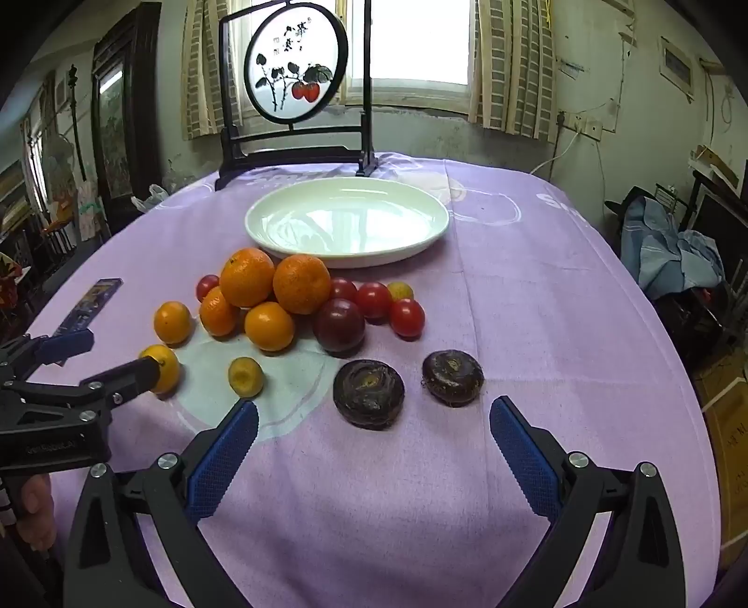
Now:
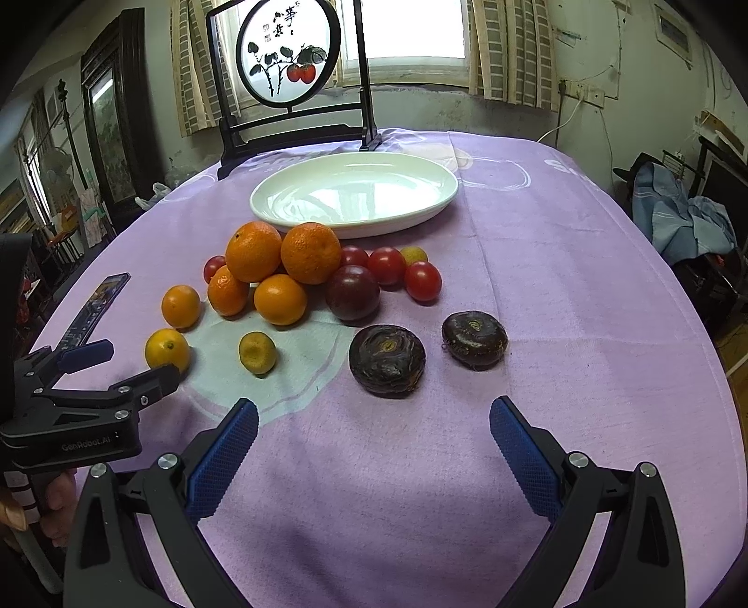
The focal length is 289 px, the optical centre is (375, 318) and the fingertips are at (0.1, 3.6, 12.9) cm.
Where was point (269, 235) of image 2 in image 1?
[262, 263]
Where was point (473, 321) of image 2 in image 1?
[452, 360]
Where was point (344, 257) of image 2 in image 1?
[333, 290]
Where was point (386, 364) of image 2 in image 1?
[367, 399]
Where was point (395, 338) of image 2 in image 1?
[377, 374]
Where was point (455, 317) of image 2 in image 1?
[435, 356]
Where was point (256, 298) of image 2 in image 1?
[247, 323]
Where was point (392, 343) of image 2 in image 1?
[374, 379]
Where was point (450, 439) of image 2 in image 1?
[423, 470]
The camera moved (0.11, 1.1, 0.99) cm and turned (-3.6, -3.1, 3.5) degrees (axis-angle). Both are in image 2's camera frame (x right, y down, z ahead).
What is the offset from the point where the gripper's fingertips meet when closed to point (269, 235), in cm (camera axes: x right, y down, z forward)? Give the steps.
Match in image 1: (262, 263)
Lens distortion: too large to triangulate
Depth ≈ 18.4 cm
Right of the camera ≈ -7.4 cm
Down from the camera ≈ -5.8 cm
Offset = (right, down, depth) − fingertips = (-7.4, -5.8, 18.4) − (0.1, 3.6, 12.9) = (-7.5, -9.4, 5.5) cm
Between the fingers? no
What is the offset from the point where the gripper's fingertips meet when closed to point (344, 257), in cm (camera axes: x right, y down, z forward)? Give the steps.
Match in image 1: (333, 290)
Lens distortion: small
Corrected for the turn = (333, 290) rotated by (3.6, 3.1, -3.5) degrees = (346, 274)
Disparity in y = 274 − 257 = 17 px
Pixels from centre = 274 − 318 = -44 px
Depth = (focal length × move down − pixels from centre × move ahead) ÷ disparity = (289 × 1.1 − (-44) × 0.99) ÷ 17 = (317.9 − (-43.56)) ÷ 17 = 361.46 ÷ 17 = 21.3 cm
Right of the camera = (x − centre x) × depth ÷ focal length = (344 − 375) × 21.3 ÷ 289 = -2.3 cm
Down from the camera = (y − centre y) × depth ÷ focal length = (257 − 318) × 21.3 ÷ 289 = -4.5 cm
Offset = (right, down, depth) − fingertips = (-2.3, -4.5, 21.3) − (0.1, 3.6, 12.9) = (-2.4, -8.1, 8.4) cm
Between the fingers? no
